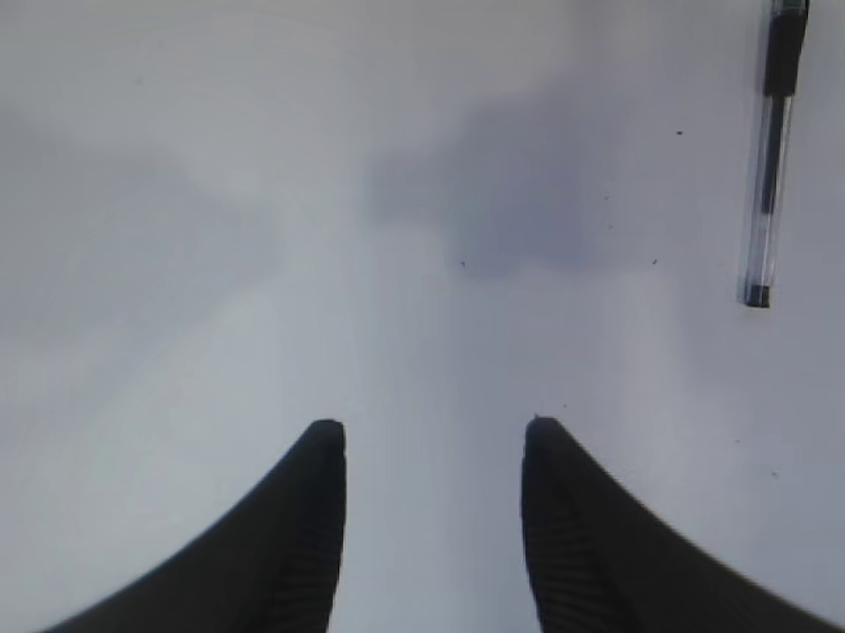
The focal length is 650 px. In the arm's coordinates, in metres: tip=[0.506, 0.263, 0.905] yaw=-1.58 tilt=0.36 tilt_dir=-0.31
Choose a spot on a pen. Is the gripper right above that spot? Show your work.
Pen: pixel (787, 25)
Where the gripper would land: (392, 370)
Error right in the picture ~ 0.151 m
Error up in the picture ~ 0.135 m
Picture right, in the arm's axes = (cos(yaw), sin(yaw)) = (cos(-1.58), sin(-1.58)) = (-0.009, -1.000)
Picture up, in the arm's axes = (-sin(yaw), cos(yaw)) = (1.000, -0.009)
Move = error right * picture right + error up * picture up = 0.151 * (-0.009, -1.000) + 0.135 * (1.000, -0.009) = (0.134, -0.152) m
Goal = tip + move = (0.506, 0.263) + (0.134, -0.152) = (0.640, 0.111) m
Length of the move = sqrt(0.134**2 + (-0.152)**2) = 0.203 m
Lined up (within 0.02 m)? 0.203 >= 0.02, so no
